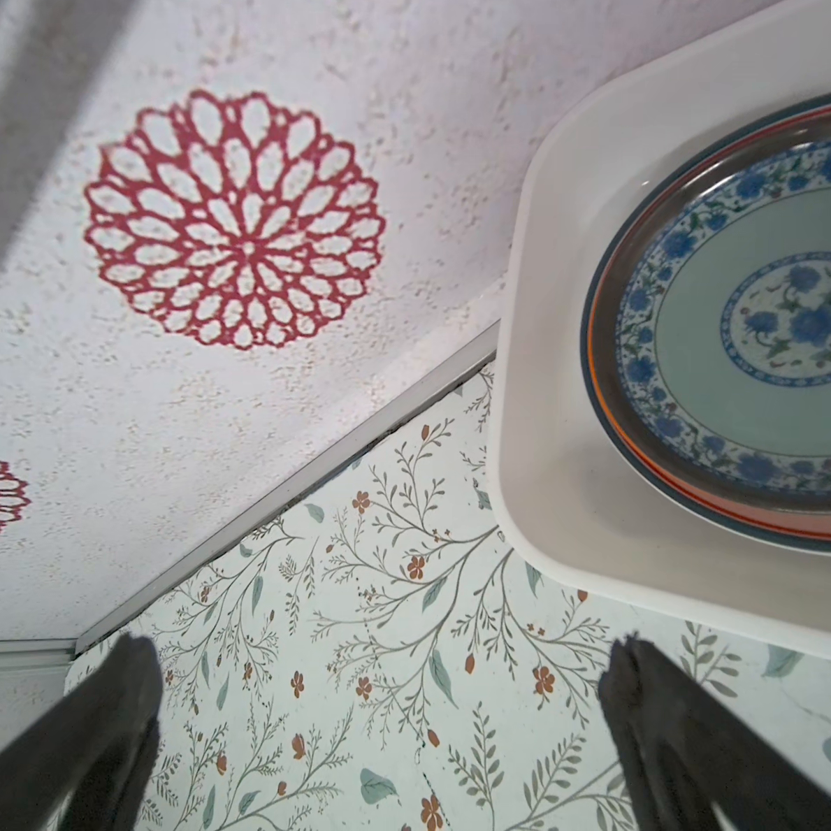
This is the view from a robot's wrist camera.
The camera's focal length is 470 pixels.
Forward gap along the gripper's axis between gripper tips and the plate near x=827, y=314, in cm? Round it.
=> about 12 centimeters
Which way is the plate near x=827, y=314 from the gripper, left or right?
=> right
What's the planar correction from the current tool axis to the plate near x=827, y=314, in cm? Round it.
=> right 18 centimeters, up 3 centimeters
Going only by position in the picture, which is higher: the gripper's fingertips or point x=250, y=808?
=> the gripper's fingertips
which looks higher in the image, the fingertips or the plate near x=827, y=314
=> the plate near x=827, y=314
